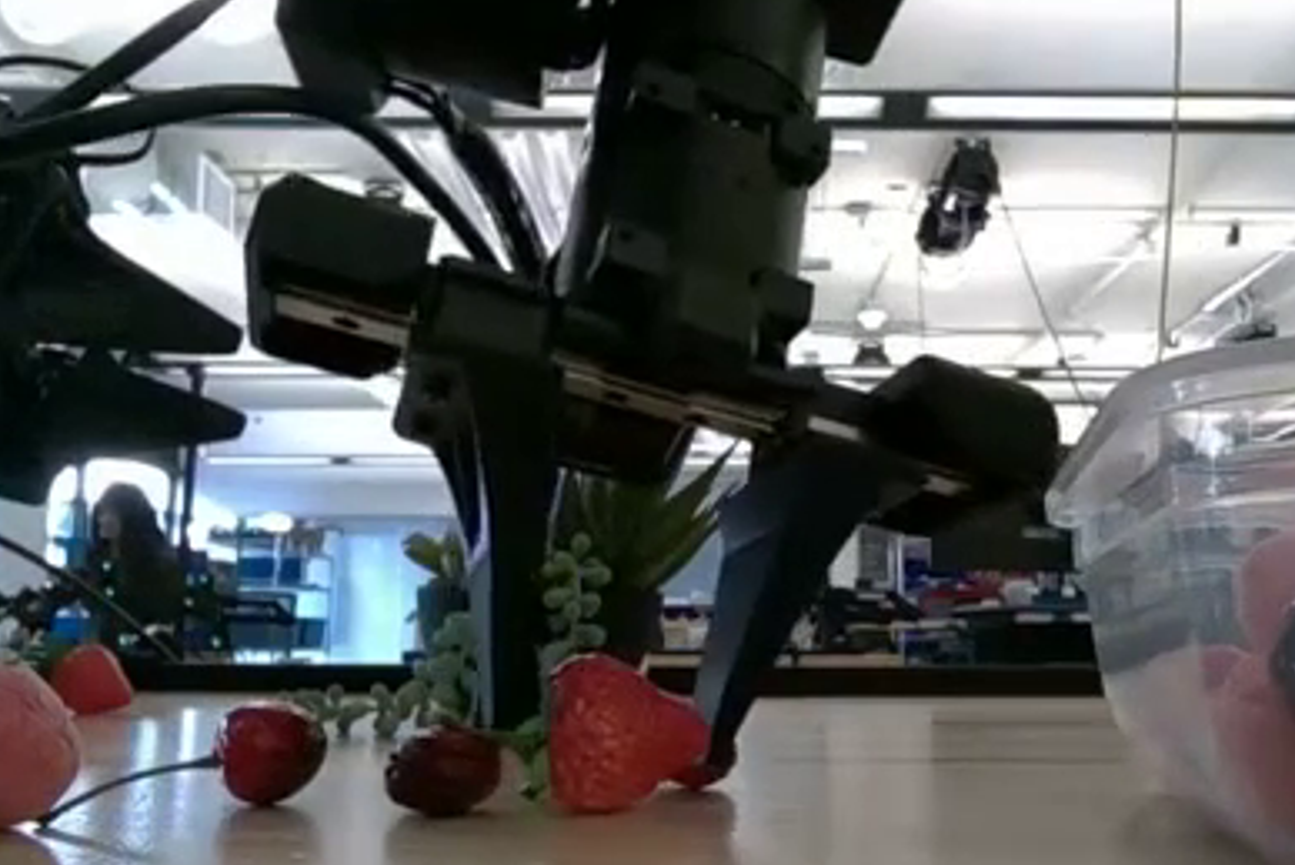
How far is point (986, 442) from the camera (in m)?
0.249
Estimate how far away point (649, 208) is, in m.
0.239
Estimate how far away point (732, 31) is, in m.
0.254
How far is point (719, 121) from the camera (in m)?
0.246
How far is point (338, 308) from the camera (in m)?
0.232
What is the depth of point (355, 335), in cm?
25.7
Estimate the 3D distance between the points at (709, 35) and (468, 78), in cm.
6.4
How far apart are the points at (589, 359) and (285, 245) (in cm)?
7.0
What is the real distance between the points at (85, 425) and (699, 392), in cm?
30.8
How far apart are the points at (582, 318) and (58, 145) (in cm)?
30.9
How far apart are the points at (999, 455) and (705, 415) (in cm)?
6.9
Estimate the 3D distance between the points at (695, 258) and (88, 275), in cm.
26.4
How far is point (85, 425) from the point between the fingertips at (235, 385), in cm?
6.5
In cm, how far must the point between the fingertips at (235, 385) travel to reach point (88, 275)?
6.5
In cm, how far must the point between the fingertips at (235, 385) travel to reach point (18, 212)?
9.4
